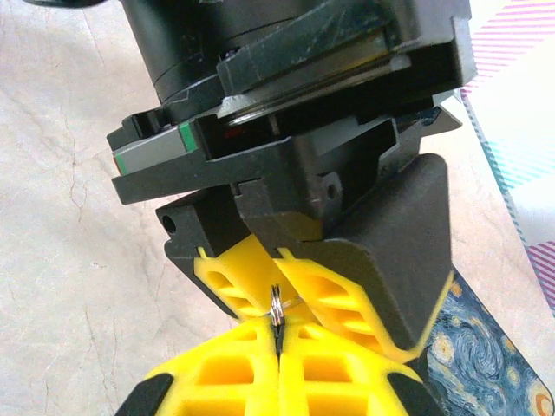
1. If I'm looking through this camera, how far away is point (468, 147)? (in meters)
Around 0.515 m
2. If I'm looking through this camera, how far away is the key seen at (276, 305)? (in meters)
Around 0.092 m
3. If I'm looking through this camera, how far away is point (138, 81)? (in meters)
Around 0.336 m
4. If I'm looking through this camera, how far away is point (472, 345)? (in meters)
Around 0.283 m
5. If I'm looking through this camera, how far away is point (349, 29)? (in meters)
Around 0.045 m
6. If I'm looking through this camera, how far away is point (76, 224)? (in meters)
Around 0.270 m
